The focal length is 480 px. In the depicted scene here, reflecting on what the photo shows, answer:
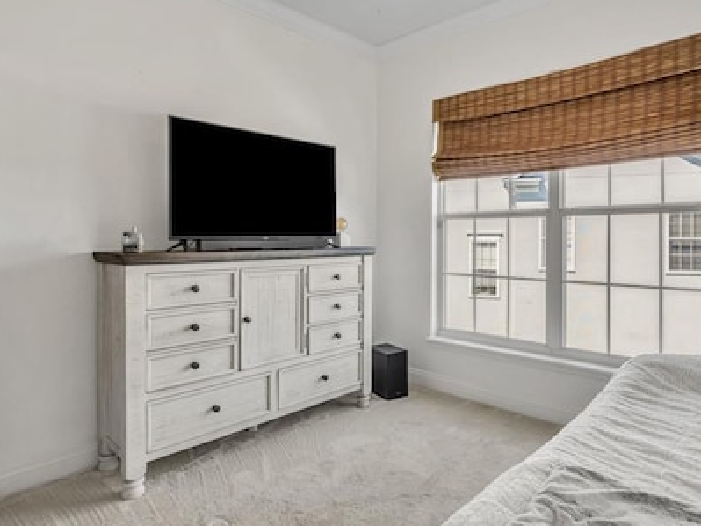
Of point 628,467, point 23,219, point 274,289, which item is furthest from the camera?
point 274,289

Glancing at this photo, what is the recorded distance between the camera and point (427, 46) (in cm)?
335

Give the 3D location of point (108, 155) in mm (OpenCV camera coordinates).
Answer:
(-1196, -543, 2495)

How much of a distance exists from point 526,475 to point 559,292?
1915 mm

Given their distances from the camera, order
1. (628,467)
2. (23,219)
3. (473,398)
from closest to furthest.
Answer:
(628,467) → (23,219) → (473,398)

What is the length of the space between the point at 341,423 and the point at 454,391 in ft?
2.83

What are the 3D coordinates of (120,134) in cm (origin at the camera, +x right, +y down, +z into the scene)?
(-116, -66, 253)

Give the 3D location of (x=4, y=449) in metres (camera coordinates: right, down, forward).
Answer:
(-1.48, 0.80, 2.26)

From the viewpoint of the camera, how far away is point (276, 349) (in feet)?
8.81

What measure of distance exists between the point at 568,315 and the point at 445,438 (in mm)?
1053

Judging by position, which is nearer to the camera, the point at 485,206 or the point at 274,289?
the point at 274,289

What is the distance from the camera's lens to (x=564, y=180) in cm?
280

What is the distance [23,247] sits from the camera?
2.28 meters

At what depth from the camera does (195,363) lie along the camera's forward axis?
7.75ft

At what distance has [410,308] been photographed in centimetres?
358

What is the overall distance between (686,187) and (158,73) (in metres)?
2.88

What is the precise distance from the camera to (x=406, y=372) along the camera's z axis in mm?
3356

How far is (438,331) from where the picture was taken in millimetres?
3474

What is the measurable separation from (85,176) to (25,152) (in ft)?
0.82

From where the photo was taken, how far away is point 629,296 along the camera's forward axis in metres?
2.56

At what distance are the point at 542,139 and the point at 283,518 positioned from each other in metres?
2.40

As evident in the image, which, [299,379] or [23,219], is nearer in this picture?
[23,219]

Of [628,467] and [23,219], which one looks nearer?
[628,467]
